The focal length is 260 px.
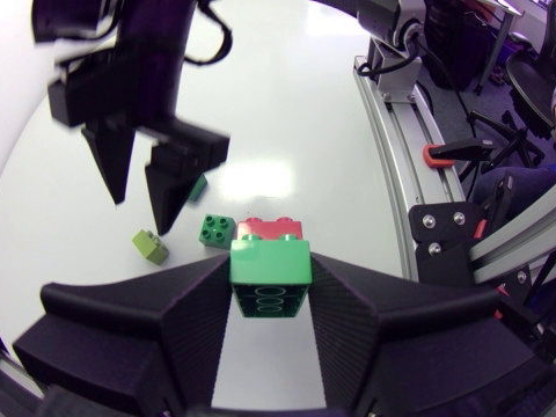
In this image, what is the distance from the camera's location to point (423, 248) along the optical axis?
0.220 metres

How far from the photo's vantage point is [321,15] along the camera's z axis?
516 mm

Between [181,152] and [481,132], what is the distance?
1.677m

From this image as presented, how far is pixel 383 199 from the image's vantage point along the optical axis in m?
0.294

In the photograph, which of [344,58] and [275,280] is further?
[344,58]

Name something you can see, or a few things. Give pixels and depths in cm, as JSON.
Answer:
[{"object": "red brick", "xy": [271, 227], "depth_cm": 13.3}, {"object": "green duplo brick", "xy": [271, 261], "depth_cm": 10.6}]

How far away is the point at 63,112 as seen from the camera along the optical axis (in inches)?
4.12

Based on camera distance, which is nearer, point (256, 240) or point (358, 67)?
point (256, 240)

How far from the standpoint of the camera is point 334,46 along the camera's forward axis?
0.441 m

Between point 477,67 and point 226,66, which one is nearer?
point 226,66

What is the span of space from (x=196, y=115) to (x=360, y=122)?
0.821 feet

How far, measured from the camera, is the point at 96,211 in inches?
12.54

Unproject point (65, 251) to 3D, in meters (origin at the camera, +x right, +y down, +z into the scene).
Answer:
(-0.313, 0.072, 0.293)

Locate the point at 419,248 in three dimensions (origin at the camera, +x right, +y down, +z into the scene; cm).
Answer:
(13.3, 3.9, 22.1)

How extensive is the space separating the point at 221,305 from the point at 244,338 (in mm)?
178

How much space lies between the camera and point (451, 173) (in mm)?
257

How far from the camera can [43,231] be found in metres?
0.311

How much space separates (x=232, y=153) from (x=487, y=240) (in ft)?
0.998
